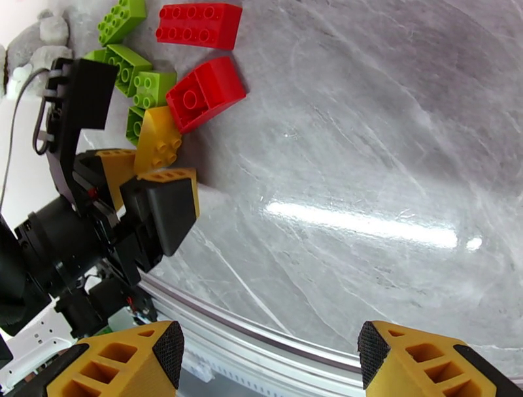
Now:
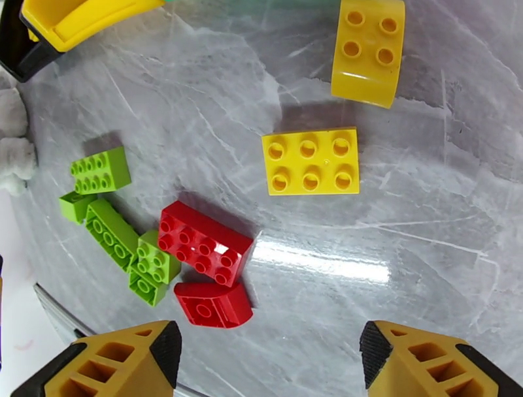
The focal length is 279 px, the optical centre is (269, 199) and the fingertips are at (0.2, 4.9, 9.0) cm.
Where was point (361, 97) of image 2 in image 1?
out of view
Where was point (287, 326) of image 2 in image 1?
[288, 113]
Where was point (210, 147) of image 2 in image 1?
out of view
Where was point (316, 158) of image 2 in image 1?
out of view
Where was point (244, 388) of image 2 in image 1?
[250, 272]
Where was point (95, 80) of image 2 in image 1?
out of view
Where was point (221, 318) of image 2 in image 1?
[206, 99]
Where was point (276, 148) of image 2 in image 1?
out of view
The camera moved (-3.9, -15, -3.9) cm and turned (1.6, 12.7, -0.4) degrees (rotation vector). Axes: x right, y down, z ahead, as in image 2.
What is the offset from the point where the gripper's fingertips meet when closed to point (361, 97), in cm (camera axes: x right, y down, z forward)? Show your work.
Same point in image 1: out of view, so can't triangulate
Estimated depth ≈ 12.5 cm
Right of the camera ≈ 4.5 cm
Down from the camera ≈ -5.1 cm
From the fingertips = (right, down, depth) − fingertips = (4.5, -5.1, 12.5) − (0.2, 4.9, 9.0) = (4.3, -10.0, 3.5) cm
Would closing now pinch that exact spot? no
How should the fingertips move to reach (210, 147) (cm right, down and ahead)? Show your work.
Same point in image 1: out of view, so can't triangulate
Estimated depth ≈ 17.1 cm
Right of the camera = (x − centre x) × depth / focal length = (210 − 269) × 17.1 / 279 = -3.6 cm
Down from the camera = (y − centre y) × depth / focal length = (147 − 199) × 17.1 / 279 = -3.2 cm
From the fingertips = (right, down, depth) − fingertips = (-3.6, -3.2, 17.1) − (0.2, 4.9, 9.0) = (-3.8, -8.1, 8.1) cm
Would closing now pinch that exact spot? no
